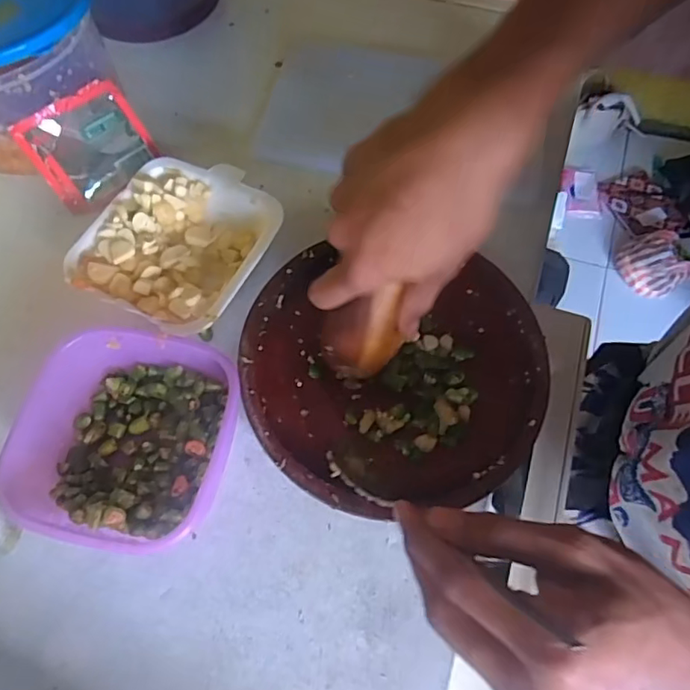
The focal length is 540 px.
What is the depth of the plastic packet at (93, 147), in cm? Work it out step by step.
Edge pixels: (28, 116), (99, 213)
Actual size ≈ 9.6 cm
Apparent size = √((99 - 28)² + (213 - 116)²) = 120 px
Distance from the camera = focal length × actual size / apparent size = 540 × 9.6 / 120 = 43.2 cm
